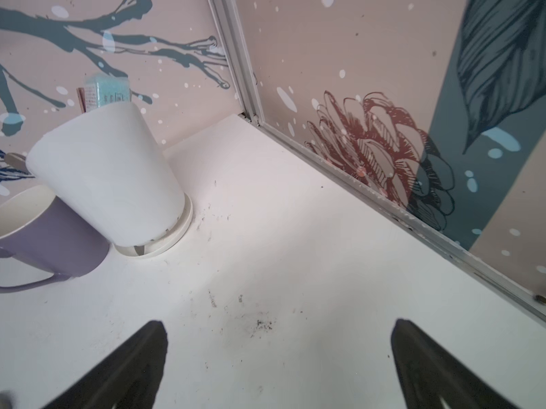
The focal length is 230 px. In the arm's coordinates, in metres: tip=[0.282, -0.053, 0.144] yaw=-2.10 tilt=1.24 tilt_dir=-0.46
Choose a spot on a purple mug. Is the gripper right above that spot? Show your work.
Purple mug: pixel (35, 230)
Where the gripper would land: (306, 391)
Error right in the image ≈ -0.281 m
Error up in the image ≈ 0.123 m
Image right, in the arm's axes = (cos(yaw), sin(yaw)) = (cos(-2.10), sin(-2.10)) = (-0.505, -0.863)
Image up, in the arm's axes = (-sin(yaw), cos(yaw)) = (0.863, -0.505)
Move = error right × image right + error up × image up = -0.281 × (-0.505, -0.863) + 0.123 × (0.863, -0.505) = (0.248, 0.180) m
Target = tip + move = (0.282, -0.053) + (0.248, 0.180) = (0.530, 0.127) m
Length of the move = √(0.248² + 0.180²) = 0.306 m
Lined up (within 0.02 m)? 0.306 ≥ 0.02, so no
